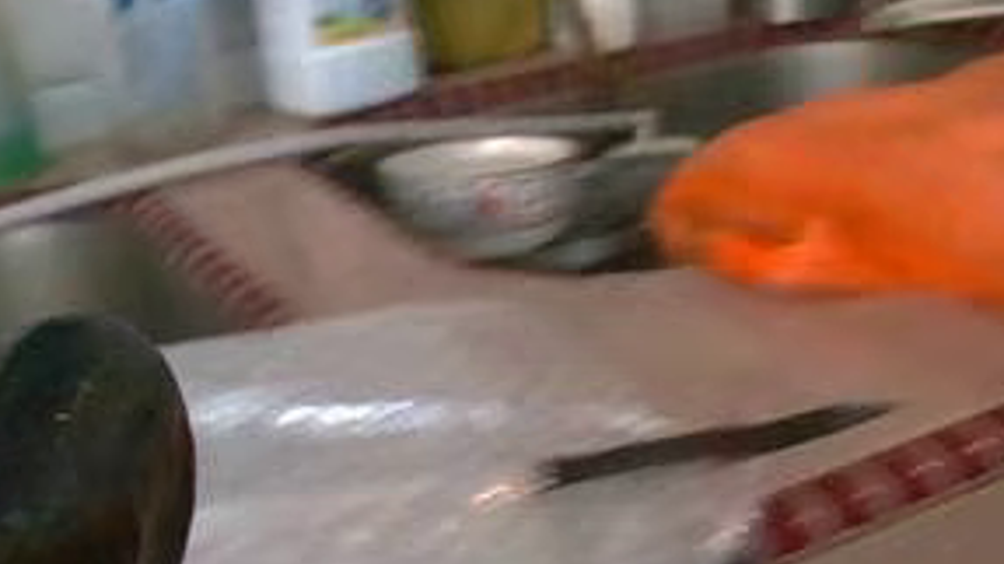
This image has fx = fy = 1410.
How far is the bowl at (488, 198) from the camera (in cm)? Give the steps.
Real span: about 8.8 cm
Endpoints: (392, 207), (577, 190)
Span in the image = sqrt((577 - 392)^2 + (207 - 190)^2) = 186 px
Depth = focal length * real span / span in the image = 1410 * 8.8 / 186 = 66.7 cm
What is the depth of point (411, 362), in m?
0.40
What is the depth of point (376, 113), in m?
0.75
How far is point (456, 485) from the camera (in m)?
0.34
